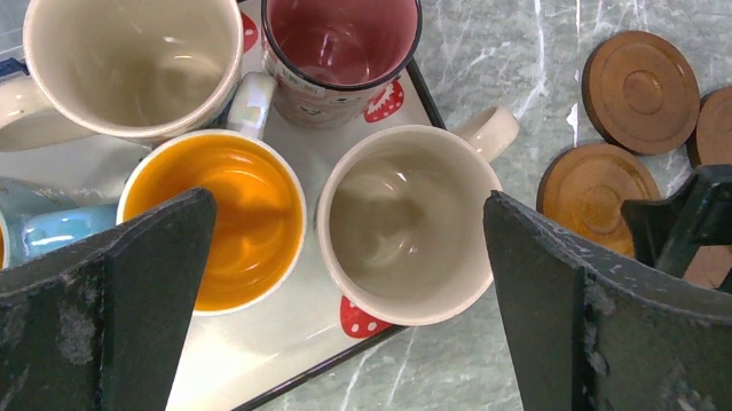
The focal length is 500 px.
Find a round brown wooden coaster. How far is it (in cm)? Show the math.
Position in the image: (639, 81)
Endpoints: (640, 31), (640, 153)
Span in the image = 153 - 31 = 122 px
True span ≈ 10.9 cm
Distance from the camera = focal length × true span / span in the image = 500 × 10.9 / 122 = 44.7 cm
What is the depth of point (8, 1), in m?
0.309
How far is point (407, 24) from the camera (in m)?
0.283
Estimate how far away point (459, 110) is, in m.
0.398
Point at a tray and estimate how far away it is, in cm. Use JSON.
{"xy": [258, 350], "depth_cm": 33.6}
